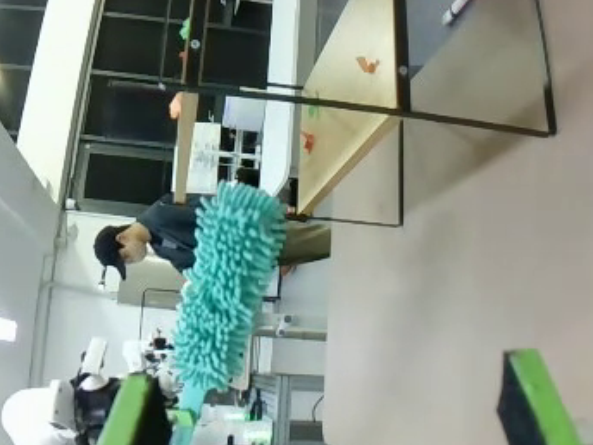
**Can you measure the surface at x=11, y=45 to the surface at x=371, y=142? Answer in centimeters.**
about 542.9 centimeters

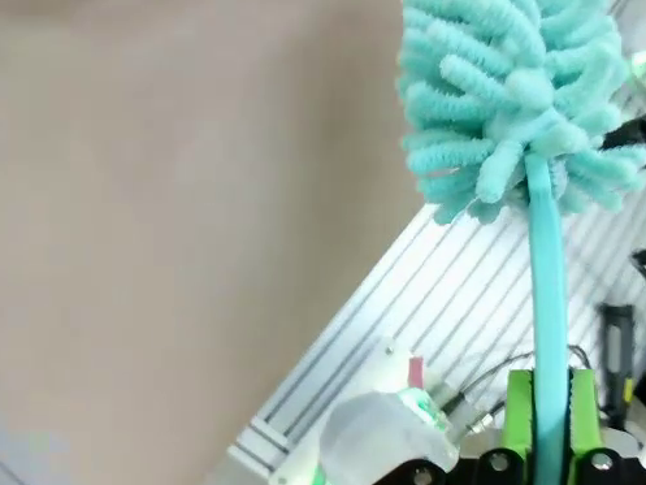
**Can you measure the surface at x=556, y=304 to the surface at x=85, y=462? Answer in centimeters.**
about 38.2 centimeters

